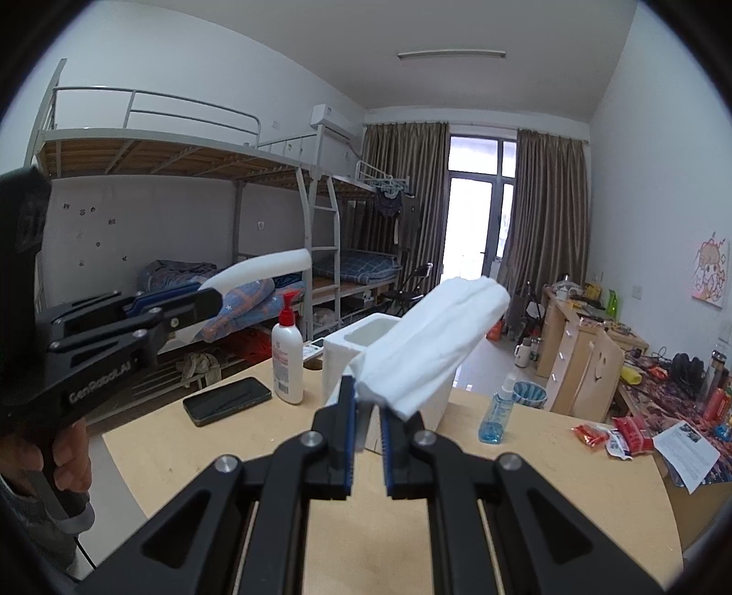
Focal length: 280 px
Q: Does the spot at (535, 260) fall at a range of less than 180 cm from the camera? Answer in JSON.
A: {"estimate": false}
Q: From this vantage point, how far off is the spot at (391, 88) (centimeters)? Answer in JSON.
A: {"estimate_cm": 291.4}
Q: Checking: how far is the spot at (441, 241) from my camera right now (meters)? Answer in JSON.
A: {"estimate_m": 3.683}
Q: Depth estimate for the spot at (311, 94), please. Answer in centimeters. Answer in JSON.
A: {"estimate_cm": 271.3}
